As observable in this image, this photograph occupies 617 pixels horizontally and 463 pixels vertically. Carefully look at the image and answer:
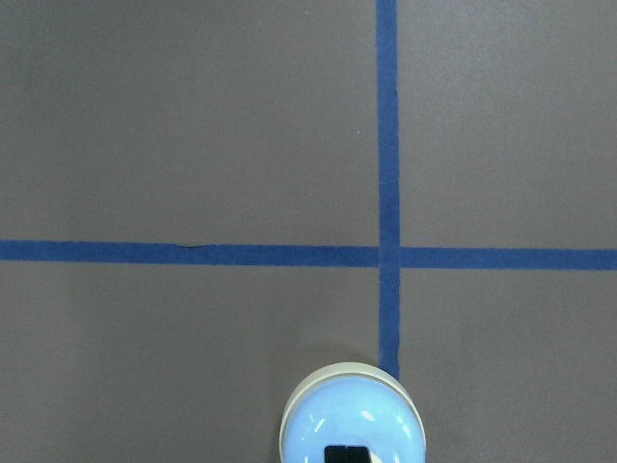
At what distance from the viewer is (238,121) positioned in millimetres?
216

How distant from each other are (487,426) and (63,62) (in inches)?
10.60

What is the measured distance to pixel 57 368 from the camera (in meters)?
0.21

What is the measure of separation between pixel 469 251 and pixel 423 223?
2.5 centimetres

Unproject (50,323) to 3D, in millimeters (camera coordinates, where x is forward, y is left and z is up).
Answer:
(214, 125, -45)

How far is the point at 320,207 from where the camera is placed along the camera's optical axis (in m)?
0.21

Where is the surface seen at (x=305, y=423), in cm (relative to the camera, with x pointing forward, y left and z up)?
(18.4, 0.1, -8.0)

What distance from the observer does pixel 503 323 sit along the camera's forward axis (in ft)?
0.68

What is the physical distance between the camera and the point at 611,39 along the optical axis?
21.1 cm

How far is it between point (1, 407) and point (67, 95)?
0.15 m

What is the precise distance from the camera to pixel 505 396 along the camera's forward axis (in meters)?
0.21

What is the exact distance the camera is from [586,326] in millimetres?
207

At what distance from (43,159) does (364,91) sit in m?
0.16

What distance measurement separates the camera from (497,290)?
0.685 feet

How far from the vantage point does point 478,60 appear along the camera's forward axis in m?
0.21

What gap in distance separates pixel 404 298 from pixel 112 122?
0.17m

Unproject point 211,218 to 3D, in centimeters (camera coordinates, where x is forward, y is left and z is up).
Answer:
(21.4, 4.7, 0.5)

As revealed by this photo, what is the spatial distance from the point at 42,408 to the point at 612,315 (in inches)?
10.75
